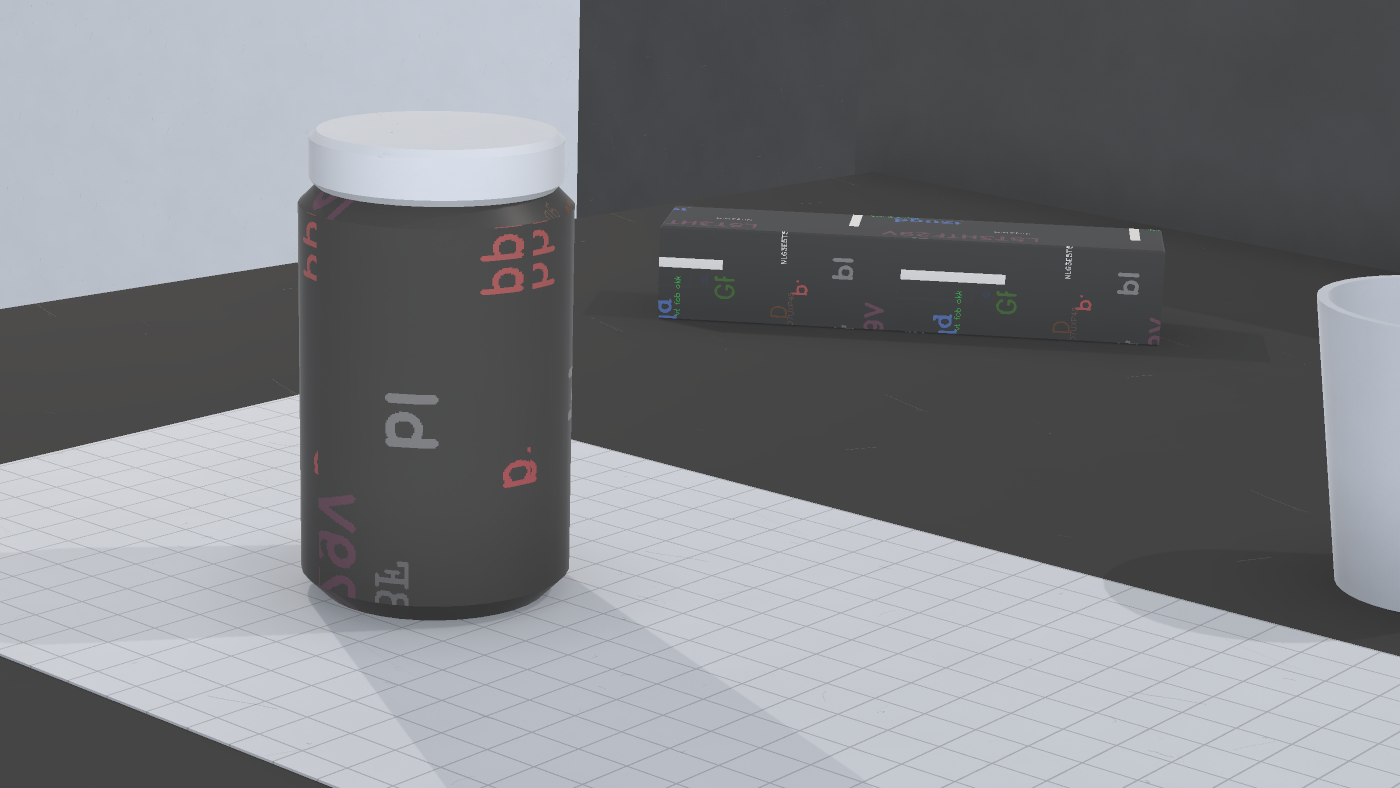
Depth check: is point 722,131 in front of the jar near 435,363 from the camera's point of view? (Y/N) N
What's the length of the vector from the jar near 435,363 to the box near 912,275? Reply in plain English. The direct distance between the jar near 435,363 and the box near 912,275 works out to 0.398 m.
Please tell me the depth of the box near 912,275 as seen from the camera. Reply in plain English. The camera is separated from the box near 912,275 by 1.093 m.
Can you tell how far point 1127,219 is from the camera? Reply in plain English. The distance between the lens and point 1127,219 is 1.341 m.
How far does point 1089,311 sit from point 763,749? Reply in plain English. distance from point 763,749 to point 1089,311 is roughly 0.456 m
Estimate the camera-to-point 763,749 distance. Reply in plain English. From where the picture was taken, point 763,749 is about 0.669 m away.
